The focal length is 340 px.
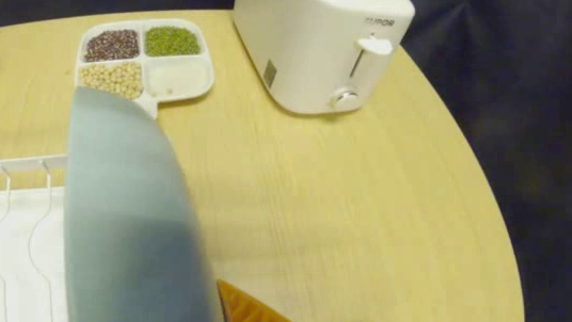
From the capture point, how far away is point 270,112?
0.40 meters

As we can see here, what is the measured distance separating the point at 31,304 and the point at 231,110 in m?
0.31

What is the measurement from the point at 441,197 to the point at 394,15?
0.807 ft

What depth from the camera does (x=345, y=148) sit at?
39.9 cm

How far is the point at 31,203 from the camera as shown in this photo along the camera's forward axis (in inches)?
9.63

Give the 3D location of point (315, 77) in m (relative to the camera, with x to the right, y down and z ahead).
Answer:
(0.032, -0.093, 0.333)

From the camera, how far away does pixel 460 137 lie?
47.4 centimetres

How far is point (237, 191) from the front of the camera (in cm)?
33.1

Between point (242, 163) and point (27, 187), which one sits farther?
point (242, 163)

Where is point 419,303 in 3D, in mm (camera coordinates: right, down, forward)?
(152, 164, 309)

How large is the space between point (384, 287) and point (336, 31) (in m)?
0.28

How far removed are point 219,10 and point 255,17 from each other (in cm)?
18.0

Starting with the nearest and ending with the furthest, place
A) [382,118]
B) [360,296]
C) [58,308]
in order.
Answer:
1. [58,308]
2. [360,296]
3. [382,118]

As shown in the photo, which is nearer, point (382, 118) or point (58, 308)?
point (58, 308)

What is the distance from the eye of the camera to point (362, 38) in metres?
0.30

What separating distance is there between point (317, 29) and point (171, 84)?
17.9cm

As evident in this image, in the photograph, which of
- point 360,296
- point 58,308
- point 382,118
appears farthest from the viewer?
point 382,118

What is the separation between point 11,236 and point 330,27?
14.02 inches

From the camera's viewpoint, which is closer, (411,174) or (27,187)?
(27,187)

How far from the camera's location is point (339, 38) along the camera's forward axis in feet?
0.96

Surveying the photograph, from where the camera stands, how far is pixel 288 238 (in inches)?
12.43

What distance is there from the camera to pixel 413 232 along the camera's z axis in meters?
0.36

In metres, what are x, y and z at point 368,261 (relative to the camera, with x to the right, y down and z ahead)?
(0.087, 0.111, 0.321)
